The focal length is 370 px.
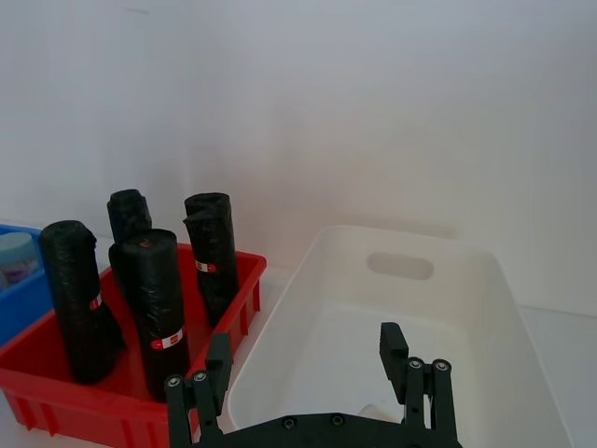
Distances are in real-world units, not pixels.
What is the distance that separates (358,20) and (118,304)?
17.09 inches

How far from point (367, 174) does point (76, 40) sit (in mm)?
446

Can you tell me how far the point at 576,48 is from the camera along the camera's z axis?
0.37 metres

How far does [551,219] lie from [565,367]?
169mm

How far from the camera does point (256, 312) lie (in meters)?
0.48

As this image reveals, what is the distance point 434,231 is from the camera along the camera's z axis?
490mm

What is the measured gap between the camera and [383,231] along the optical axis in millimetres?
439

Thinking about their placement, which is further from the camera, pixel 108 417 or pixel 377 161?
pixel 377 161

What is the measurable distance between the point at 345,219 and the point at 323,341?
0.574 feet

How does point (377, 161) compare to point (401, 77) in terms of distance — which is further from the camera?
point (377, 161)

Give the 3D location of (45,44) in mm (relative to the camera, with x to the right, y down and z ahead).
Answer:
(-361, -258, 522)

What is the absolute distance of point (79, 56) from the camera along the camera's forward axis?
20.39 inches

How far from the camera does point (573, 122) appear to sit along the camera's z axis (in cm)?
39.7

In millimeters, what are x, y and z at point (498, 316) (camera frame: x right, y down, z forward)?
(191, 88, 345)

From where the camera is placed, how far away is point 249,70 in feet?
1.54

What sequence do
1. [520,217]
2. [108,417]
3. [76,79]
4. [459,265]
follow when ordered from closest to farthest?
[108,417] < [459,265] < [520,217] < [76,79]

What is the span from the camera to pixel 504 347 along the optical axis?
0.32 meters

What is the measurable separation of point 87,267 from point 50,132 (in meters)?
0.38

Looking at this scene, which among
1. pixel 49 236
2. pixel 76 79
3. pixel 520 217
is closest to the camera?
pixel 49 236

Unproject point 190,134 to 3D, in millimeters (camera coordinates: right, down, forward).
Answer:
(-152, -129, 526)

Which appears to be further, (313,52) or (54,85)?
(54,85)

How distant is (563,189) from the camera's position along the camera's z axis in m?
0.43

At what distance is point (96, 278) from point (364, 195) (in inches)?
13.03
